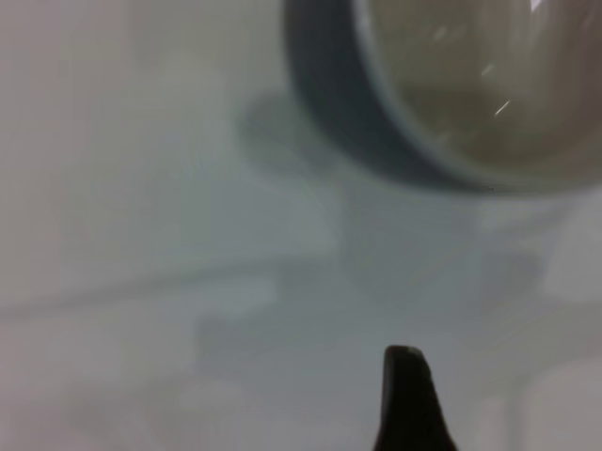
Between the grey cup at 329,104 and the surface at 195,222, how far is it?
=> 63 millimetres
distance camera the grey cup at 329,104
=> 199 millimetres
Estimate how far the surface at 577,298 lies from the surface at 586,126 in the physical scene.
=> 67 millimetres
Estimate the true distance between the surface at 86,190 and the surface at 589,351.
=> 205 millimetres
